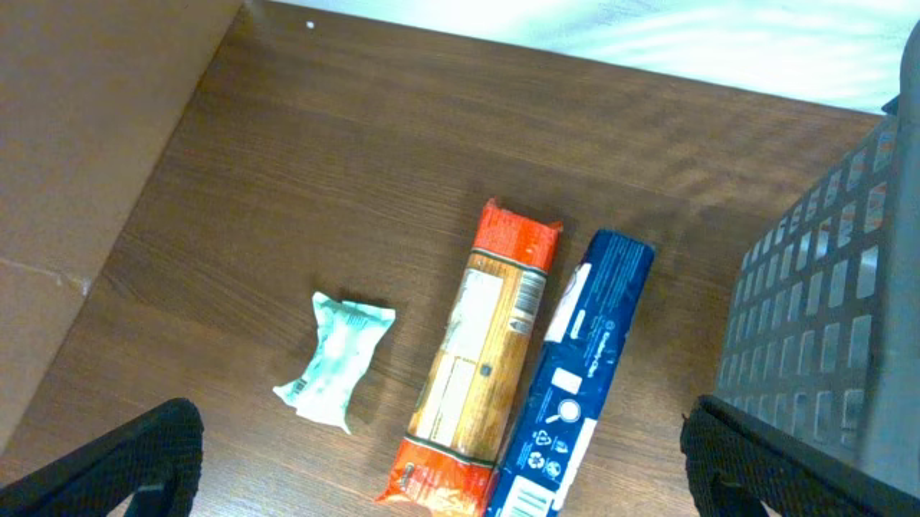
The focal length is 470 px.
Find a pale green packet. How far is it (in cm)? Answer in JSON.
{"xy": [352, 323], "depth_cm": 45.0}
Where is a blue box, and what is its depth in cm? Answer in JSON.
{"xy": [592, 318], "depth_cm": 39.0}
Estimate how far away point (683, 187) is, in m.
0.49
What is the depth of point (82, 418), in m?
0.48
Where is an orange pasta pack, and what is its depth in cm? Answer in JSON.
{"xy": [452, 443], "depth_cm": 40.6}
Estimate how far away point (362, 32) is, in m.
0.59
